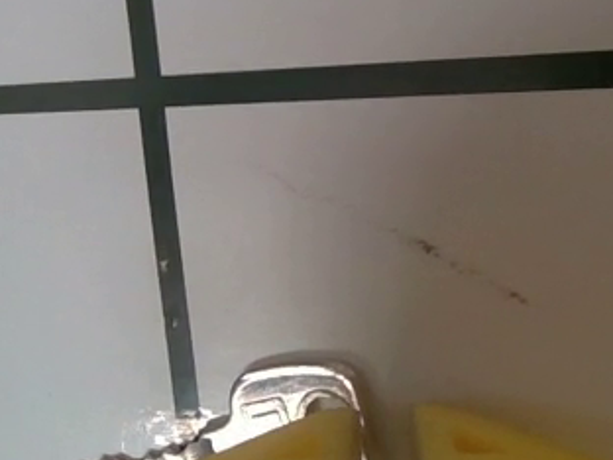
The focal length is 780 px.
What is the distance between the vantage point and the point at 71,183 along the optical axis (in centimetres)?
10.8

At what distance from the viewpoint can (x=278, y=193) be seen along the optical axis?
0.097m

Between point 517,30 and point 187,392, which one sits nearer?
point 517,30

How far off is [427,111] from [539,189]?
15mm

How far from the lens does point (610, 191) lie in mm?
82

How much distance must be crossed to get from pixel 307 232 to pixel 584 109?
3.6 centimetres

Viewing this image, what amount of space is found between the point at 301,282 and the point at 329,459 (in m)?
0.027

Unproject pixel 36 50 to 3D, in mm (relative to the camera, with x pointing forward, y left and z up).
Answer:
(105, 36, 24)

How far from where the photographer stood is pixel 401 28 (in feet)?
0.281

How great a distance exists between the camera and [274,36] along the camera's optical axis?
0.301ft

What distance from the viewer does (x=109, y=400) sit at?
4.56 inches

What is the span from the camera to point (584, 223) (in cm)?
8.4

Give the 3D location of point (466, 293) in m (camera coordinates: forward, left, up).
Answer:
(0.091, -0.019, -0.007)

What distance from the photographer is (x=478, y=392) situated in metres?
0.094

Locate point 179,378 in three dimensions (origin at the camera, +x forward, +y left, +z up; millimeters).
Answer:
(110, 17, -20)

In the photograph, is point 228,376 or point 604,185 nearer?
point 604,185

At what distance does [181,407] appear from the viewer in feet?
0.365

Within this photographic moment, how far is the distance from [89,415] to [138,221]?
0.104 feet

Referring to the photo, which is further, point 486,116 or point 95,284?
point 95,284

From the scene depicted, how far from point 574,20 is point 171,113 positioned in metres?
0.051
